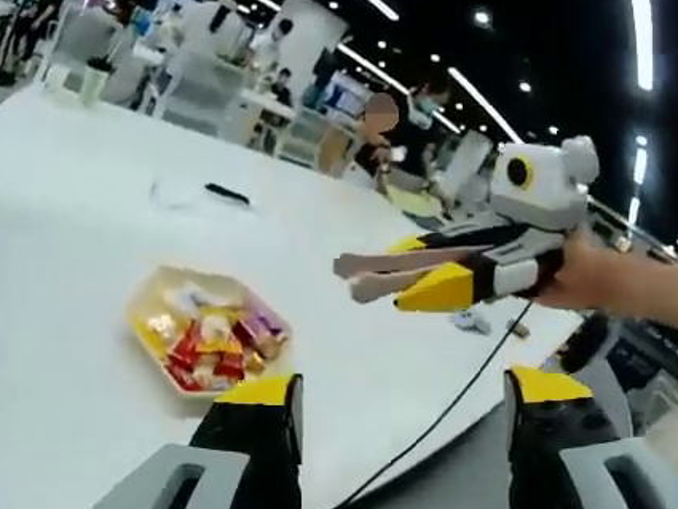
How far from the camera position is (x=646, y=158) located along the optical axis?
9.084ft

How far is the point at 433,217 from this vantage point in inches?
72.69

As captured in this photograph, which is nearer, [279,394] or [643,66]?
[279,394]

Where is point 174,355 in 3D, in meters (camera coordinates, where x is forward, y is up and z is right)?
(0.321, -0.109, -0.178)

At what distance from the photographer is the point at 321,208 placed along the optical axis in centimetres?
105.9

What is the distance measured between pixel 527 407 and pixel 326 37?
5.99m

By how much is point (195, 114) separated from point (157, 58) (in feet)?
3.67

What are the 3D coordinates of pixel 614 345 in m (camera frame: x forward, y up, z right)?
(2.196, -0.915, 2.383)

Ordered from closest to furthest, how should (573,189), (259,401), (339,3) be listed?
(259,401) < (573,189) < (339,3)

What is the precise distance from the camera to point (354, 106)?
4.99m

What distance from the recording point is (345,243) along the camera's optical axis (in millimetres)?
901

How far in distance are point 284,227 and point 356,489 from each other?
608 millimetres

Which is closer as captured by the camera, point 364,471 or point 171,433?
point 171,433

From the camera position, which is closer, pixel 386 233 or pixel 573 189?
pixel 573 189

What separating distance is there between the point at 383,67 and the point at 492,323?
515.2cm

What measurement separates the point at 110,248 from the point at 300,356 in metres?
0.32

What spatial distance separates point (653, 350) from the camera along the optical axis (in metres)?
1.92

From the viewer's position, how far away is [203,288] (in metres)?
0.44

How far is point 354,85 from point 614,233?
195.08 inches

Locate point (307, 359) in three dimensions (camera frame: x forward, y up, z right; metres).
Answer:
(0.449, -0.144, -0.047)

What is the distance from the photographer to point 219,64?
1648 millimetres

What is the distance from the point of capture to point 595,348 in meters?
2.67

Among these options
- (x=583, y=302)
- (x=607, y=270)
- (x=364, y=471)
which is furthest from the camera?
(x=364, y=471)
